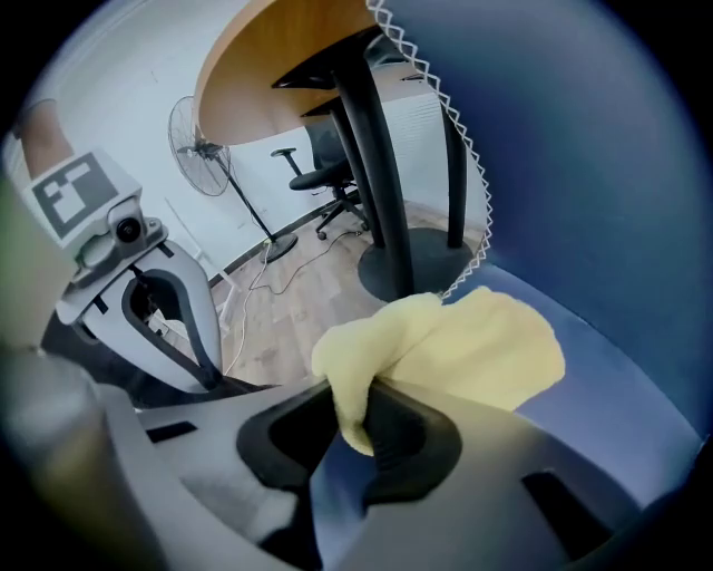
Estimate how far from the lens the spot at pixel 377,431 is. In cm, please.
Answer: about 8.6 centimeters
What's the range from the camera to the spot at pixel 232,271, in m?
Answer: about 1.531 meters
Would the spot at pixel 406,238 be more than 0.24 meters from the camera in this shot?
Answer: yes
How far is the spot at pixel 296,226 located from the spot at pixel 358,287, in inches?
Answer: about 47.3 inches
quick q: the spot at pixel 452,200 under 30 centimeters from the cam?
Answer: no
